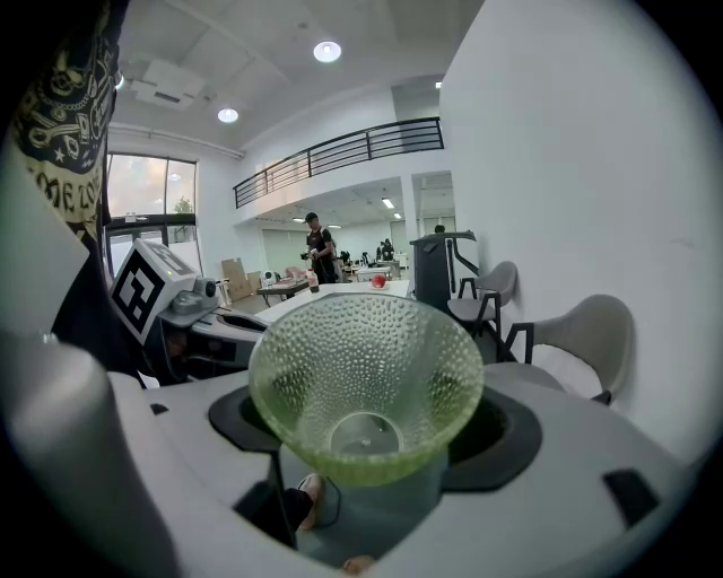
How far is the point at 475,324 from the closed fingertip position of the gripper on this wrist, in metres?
1.27

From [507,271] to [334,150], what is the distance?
425.0 centimetres

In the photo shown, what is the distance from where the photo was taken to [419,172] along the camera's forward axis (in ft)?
9.44

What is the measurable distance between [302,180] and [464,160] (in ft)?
11.88

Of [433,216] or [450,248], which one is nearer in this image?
[450,248]

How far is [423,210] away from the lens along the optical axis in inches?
231.77

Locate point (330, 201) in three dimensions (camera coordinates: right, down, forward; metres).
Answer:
(-1.054, -2.409, 4.637)

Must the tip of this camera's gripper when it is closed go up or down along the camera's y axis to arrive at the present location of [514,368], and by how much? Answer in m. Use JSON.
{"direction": "down", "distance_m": 0.329}

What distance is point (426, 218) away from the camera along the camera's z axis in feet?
20.34

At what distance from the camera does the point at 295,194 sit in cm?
386.0

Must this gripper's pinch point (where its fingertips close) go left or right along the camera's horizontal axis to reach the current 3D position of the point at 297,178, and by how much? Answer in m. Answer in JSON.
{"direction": "left", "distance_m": 1.790}

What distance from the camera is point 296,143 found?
3659mm

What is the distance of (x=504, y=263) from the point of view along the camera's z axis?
1172 mm

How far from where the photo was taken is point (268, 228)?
578.8 centimetres

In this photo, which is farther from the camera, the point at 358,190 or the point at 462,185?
the point at 358,190

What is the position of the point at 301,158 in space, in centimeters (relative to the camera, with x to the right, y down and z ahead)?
(-171.2, -328.1, 371.1)

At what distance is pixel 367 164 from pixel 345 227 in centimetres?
349.1

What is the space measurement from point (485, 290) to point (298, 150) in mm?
5163

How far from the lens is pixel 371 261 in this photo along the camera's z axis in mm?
6492

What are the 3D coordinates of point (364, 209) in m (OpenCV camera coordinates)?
(-0.082, -2.610, 5.677)

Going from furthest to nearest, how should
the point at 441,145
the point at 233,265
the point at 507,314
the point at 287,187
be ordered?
the point at 233,265 → the point at 287,187 → the point at 441,145 → the point at 507,314

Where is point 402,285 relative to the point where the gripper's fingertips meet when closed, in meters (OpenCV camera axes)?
(0.225, -0.048, 0.911)

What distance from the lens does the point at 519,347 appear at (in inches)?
38.48

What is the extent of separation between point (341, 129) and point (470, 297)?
450.2 centimetres

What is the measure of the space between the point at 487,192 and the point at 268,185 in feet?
17.44

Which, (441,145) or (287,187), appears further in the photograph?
(287,187)

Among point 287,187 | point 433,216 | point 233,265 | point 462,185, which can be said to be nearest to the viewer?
point 462,185
